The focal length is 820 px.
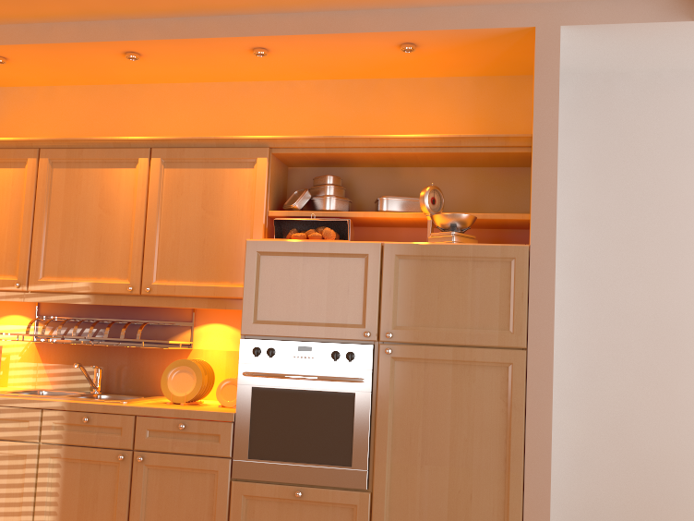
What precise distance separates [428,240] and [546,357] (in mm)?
689

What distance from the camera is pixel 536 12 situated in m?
3.37

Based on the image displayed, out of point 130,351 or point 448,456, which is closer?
point 448,456

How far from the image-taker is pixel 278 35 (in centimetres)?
360

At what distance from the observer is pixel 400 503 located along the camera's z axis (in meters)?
3.28

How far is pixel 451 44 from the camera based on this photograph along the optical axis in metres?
3.61

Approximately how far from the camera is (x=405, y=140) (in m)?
3.71

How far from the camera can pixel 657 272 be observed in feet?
12.3

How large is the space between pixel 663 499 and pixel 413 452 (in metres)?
1.21

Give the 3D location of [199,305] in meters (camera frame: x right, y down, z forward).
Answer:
(-0.69, 0.21, 3.85)

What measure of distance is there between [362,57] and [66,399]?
2066 millimetres

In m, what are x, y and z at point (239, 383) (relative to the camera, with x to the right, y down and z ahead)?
(-0.45, 0.52, 3.46)

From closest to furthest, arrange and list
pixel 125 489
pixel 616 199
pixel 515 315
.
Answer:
pixel 515 315 < pixel 125 489 < pixel 616 199

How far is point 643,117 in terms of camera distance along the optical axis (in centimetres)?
382

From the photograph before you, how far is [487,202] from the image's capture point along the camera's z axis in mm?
3929

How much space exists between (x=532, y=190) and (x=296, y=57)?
1324 mm

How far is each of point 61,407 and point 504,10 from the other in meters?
2.56

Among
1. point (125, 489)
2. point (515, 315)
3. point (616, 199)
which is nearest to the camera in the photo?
point (515, 315)

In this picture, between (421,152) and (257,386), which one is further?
(421,152)

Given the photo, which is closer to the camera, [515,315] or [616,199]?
[515,315]

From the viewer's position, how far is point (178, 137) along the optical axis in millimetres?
3914

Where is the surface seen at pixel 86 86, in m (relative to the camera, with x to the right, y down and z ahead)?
(-1.41, -0.94, 4.44)

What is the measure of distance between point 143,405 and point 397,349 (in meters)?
1.15
